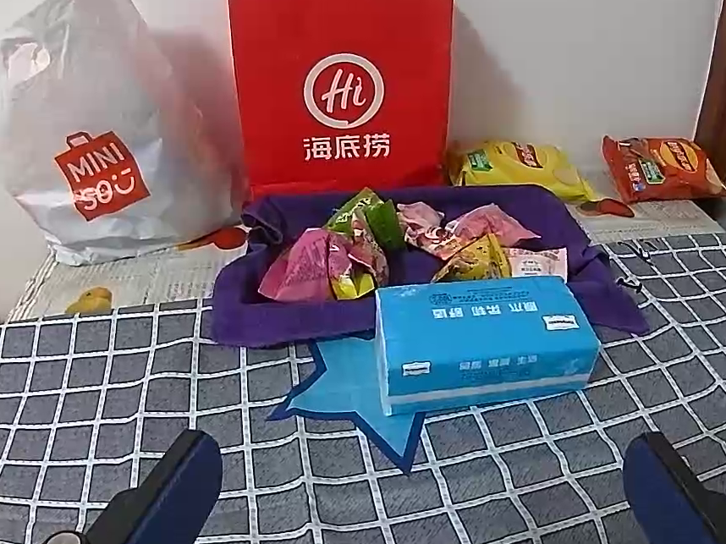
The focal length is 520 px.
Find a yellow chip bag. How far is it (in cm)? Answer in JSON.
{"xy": [499, 160], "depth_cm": 63.4}
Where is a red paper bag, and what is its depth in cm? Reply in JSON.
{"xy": [339, 64], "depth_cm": 49.5}
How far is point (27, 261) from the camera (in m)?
0.648
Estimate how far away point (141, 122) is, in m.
0.441
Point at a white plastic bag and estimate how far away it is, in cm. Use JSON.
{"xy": [90, 129], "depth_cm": 42.3}
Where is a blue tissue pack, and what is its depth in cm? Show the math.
Location: (466, 343)
Endpoints: (376, 351), (594, 335)
Apparent size = √((594 − 376)² + (351 − 335)²) = 219 px
Physical size ≈ 15.7 cm
Depth = focal length × physical size / apparent size = 520 × 15.7 / 219 = 37.3 cm
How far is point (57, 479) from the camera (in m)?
0.295
